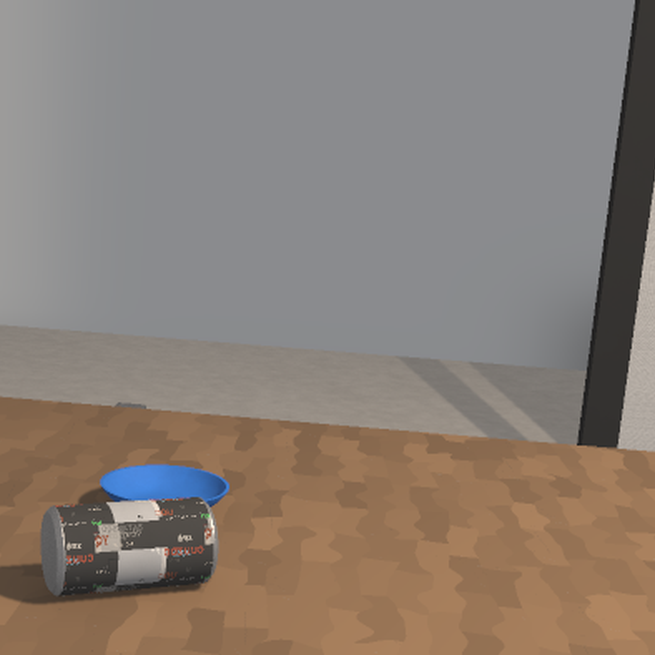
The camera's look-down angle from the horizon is 10 deg.
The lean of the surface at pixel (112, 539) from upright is 30 deg.
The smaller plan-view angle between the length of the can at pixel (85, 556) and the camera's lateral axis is 25 deg.
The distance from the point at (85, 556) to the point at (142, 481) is 11 inches.
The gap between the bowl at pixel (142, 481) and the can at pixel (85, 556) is 3 inches.
